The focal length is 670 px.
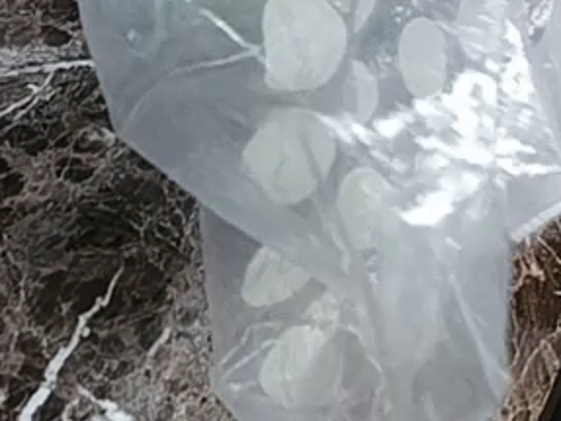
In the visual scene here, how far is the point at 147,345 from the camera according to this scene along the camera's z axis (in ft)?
0.973

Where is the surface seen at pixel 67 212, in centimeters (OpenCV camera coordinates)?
(-10.0, 0.2, 30.5)

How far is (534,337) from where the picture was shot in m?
0.436

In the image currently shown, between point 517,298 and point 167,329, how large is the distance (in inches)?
10.18

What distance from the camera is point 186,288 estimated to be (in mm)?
320

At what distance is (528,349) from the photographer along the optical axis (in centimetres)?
42.7

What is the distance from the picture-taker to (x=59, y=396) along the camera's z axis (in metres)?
0.265

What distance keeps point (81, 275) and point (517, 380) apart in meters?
0.280

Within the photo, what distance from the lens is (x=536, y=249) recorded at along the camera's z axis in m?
0.483

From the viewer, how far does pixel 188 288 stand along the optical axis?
1.050 ft

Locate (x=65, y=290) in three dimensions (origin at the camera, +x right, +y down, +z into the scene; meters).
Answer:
(-0.095, 0.037, 0.287)

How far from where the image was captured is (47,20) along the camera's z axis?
0.348 meters

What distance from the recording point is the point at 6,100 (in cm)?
31.3

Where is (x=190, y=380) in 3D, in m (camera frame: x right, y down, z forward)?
(-0.041, 0.078, 0.299)
